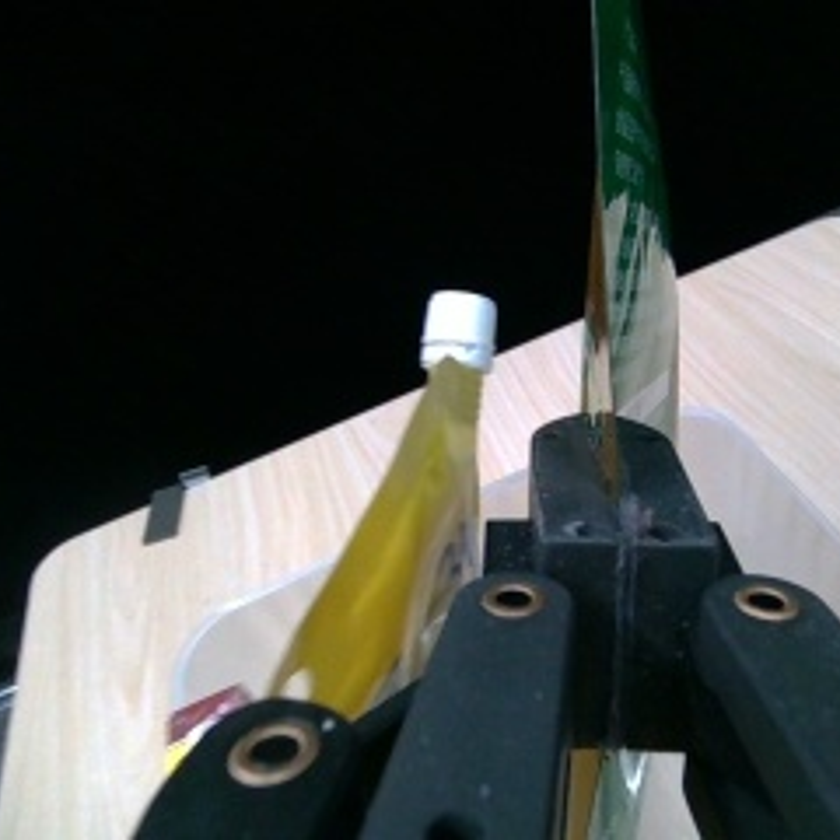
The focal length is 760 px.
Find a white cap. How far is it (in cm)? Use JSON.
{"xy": [460, 337], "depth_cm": 21.5}
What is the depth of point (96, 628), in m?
0.429
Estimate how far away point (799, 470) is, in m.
0.397
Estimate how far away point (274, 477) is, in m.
0.487
